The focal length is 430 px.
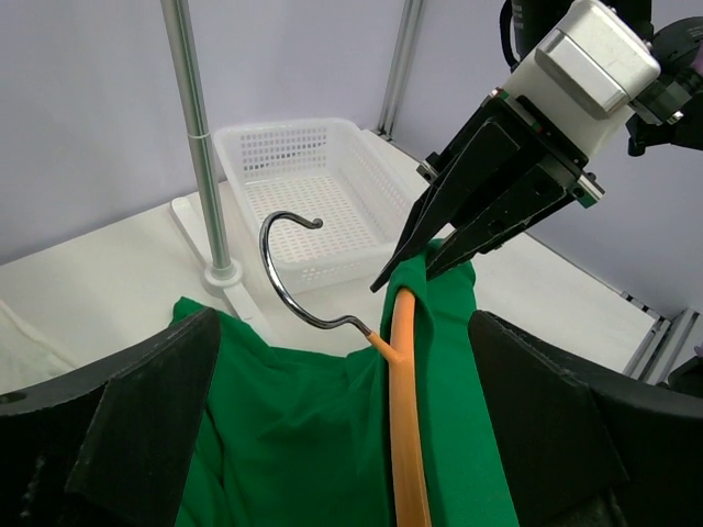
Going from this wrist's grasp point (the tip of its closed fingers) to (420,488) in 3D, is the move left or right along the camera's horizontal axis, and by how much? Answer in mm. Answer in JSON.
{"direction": "right", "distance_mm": 26}

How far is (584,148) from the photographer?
21.3 cm

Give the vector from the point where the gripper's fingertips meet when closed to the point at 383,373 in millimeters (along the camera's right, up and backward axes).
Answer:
(16, -28, -41)

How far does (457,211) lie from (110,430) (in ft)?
0.668

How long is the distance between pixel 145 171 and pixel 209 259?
0.184 m

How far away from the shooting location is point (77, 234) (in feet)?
2.160

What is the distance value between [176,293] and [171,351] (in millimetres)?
543

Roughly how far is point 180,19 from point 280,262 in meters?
0.279

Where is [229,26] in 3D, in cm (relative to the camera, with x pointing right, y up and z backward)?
(-18.4, 35.7, -62.9)

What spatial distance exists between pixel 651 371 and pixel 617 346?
56mm

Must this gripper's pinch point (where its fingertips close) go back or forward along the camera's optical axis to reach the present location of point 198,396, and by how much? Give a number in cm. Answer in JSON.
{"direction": "back", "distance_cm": 2.2}

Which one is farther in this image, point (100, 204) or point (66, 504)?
point (100, 204)

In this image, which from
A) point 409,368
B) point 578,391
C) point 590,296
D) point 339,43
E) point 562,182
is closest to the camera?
point 578,391

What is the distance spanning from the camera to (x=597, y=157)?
75.7 centimetres

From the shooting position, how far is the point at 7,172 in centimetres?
53.8

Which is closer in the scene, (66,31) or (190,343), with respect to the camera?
(190,343)

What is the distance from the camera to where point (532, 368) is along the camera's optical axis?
10.1 centimetres

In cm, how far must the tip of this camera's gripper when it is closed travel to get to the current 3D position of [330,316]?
47.8

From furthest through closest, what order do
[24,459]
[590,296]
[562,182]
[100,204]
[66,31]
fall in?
[590,296] > [100,204] > [66,31] > [562,182] > [24,459]

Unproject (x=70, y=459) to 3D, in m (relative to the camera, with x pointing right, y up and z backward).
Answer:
(-0.047, -0.032, -0.070)

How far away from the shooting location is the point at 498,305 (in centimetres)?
69.1

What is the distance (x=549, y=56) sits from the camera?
0.588 ft

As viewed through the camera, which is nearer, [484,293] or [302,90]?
[484,293]

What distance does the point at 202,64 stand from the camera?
2.080ft

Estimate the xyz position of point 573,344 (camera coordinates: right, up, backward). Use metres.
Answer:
(0.344, -0.120, -0.663)

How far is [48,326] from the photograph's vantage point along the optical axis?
1.793 feet

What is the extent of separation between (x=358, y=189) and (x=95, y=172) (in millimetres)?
431
